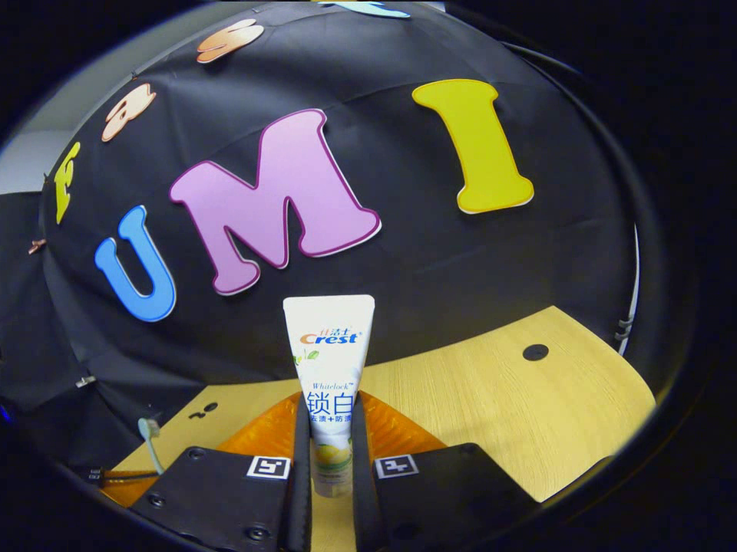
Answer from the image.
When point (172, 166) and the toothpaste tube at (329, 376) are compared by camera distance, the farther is point (172, 166).
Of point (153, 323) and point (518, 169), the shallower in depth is point (518, 169).
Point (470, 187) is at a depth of 38.9 centimetres.
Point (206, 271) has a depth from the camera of 42.9 centimetres.
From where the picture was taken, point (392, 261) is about 44.9 centimetres away.
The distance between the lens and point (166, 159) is 32.1 centimetres.
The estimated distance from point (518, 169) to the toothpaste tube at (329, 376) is 49.3 centimetres.
